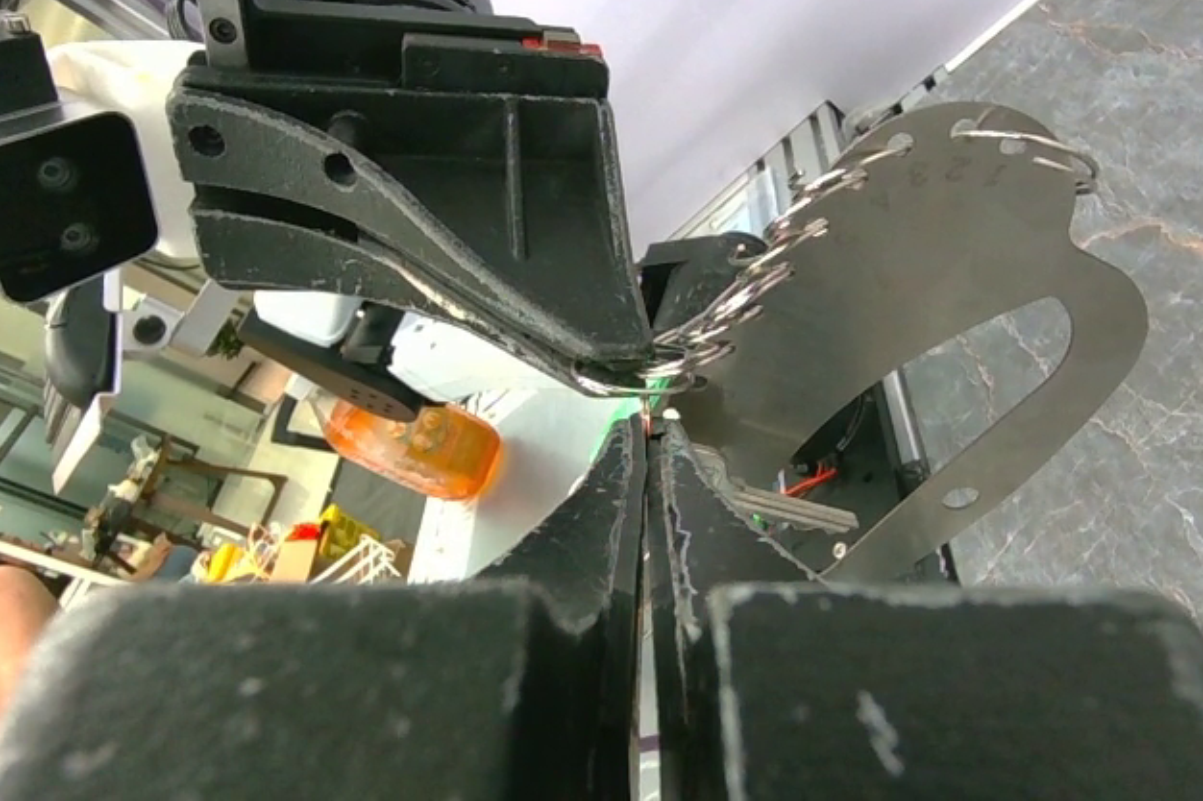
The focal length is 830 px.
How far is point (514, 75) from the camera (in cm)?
20.3
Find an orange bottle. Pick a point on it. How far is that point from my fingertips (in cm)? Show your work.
Where the fingertips would meet: pixel (648, 436), depth ≈ 15.0 cm
Orange bottle: pixel (431, 454), depth ≈ 77.2 cm
Forward = object depth − fingertip depth = 77.2 − 15.0 = 62.2 cm
Right of the fingertips ≈ -20.8 cm
Down from the fingertips ≈ 8.7 cm
Distance = √(forward² + right² + down²) = √(62.2² + (-20.8)² + 8.7²) = 66.2 cm
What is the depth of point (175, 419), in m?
4.624
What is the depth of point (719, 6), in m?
0.626
